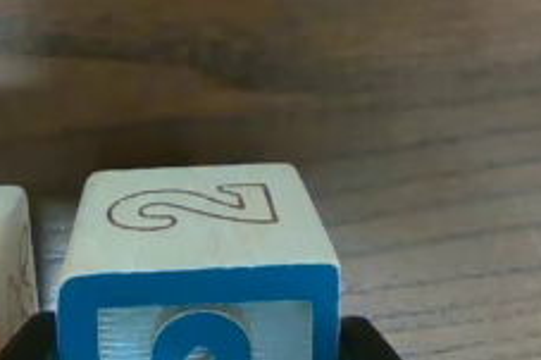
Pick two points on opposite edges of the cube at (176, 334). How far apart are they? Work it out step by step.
Real size ≈ 2.9 cm
Edges: (57, 331), (336, 338)
Size in the image = √((336 - 57)² + (338 - 331)²) = 279 px
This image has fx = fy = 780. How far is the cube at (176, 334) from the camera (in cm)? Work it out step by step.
Depth = focal length · real size / size in the image = 780 · 2.9 / 279 = 8.1 cm
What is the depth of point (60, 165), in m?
0.116
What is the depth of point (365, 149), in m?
0.118
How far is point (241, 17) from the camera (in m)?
0.114
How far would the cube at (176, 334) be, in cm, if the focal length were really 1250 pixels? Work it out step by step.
Depth = focal length · real size / size in the image = 1250 · 2.9 / 279 = 13.0 cm
